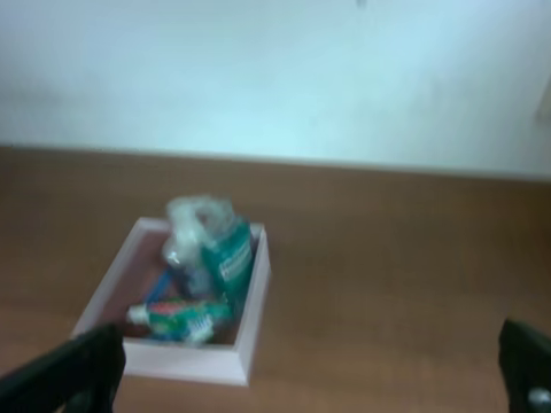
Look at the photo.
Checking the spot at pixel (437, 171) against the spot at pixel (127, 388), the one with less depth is the spot at pixel (127, 388).
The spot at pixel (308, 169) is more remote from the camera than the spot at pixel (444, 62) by 7.3 inches.
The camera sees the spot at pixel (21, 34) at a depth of 29.2 inches.
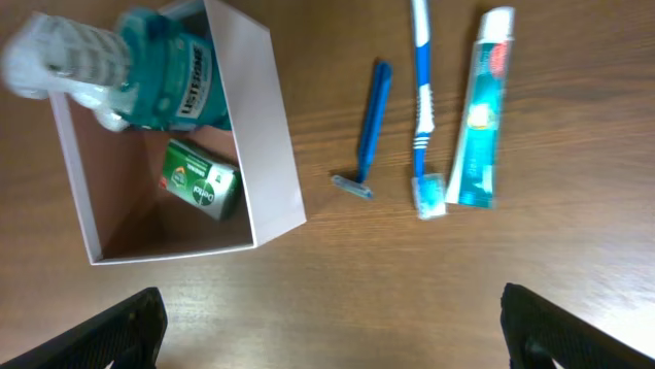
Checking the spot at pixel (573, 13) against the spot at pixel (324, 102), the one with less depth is the spot at pixel (573, 13).
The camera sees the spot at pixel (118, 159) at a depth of 14.2 inches.
